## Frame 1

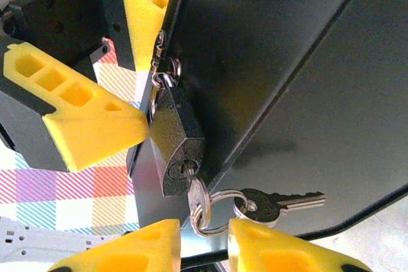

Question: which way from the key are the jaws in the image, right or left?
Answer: Left

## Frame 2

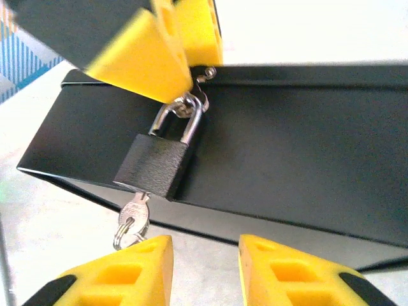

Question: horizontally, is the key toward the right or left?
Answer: Left

